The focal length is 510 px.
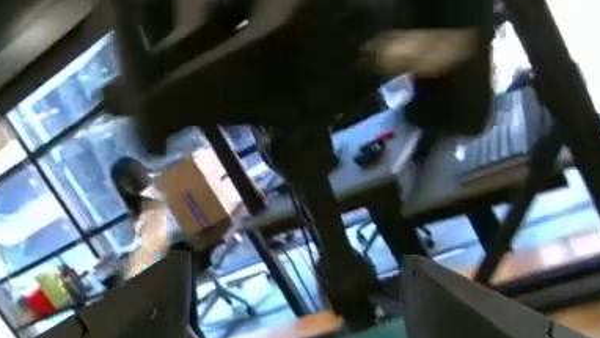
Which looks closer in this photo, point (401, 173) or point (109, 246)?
point (401, 173)

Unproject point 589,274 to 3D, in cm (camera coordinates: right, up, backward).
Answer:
(37.1, -13.7, -68.9)

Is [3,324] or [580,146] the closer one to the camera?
[580,146]

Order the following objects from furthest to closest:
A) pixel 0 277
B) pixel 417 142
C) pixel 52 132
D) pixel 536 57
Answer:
pixel 0 277 → pixel 52 132 → pixel 417 142 → pixel 536 57

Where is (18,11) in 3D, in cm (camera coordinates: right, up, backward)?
(-202.9, 113.2, -348.4)

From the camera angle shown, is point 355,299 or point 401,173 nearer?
point 355,299

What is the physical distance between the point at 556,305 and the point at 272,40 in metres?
0.634

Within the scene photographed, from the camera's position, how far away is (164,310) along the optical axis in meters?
0.081

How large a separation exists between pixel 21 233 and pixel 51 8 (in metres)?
2.060

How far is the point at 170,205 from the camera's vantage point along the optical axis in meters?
2.408

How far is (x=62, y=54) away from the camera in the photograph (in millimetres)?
3654

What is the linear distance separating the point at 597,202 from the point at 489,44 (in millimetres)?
531

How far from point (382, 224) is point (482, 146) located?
10.08 inches

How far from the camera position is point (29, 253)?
436.1 cm

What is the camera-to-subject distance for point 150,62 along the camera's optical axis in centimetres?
17.2

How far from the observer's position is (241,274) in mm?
3481

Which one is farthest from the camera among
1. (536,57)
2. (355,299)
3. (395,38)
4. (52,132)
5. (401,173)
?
(52,132)

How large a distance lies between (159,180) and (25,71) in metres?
2.149

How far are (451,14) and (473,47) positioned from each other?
0.52 inches

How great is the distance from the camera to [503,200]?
0.960 metres

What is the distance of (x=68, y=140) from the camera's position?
3.932 m

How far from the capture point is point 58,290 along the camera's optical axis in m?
2.543

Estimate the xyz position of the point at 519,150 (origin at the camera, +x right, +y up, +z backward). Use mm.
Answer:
(397, 33, -977)
